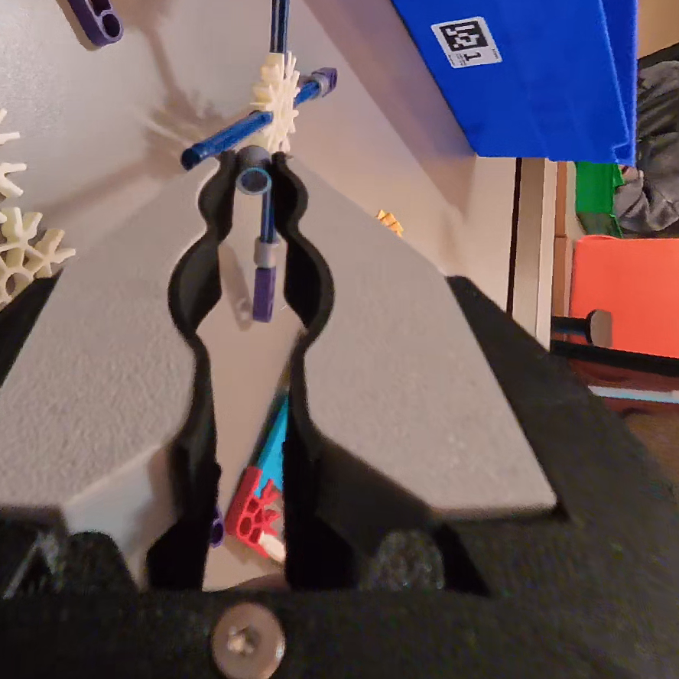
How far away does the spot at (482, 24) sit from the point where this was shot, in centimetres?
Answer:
approximately 32.5 cm
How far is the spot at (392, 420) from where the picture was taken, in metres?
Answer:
approximately 0.077 m
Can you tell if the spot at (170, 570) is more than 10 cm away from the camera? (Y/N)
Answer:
Y
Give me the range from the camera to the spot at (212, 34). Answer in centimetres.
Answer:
approximately 20.0 cm
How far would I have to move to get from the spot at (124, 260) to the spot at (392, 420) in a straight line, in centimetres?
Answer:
approximately 4.8 cm
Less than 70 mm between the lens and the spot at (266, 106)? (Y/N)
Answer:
N
